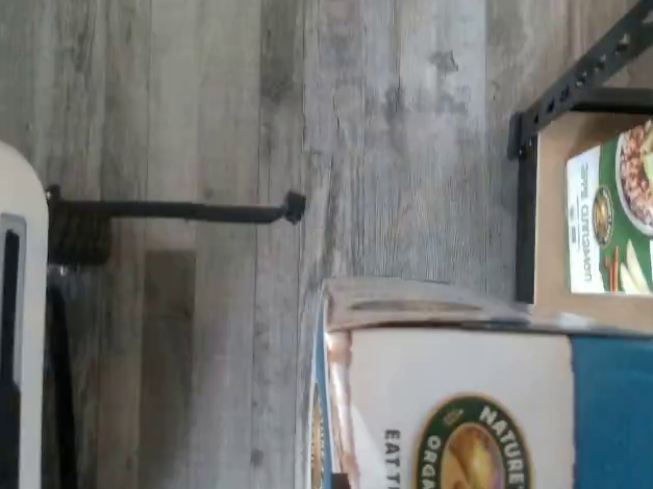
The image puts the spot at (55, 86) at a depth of 70.9 centimeters.
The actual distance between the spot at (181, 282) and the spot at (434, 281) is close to 27.4 centimeters.
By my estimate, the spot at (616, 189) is 48.5 centimeters from the camera.
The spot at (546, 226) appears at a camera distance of 59.3 centimeters.
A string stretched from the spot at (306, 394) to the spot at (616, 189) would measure 36.5 centimeters.
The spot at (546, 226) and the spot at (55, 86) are 54.4 centimeters apart.
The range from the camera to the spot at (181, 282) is 68.3 centimeters.
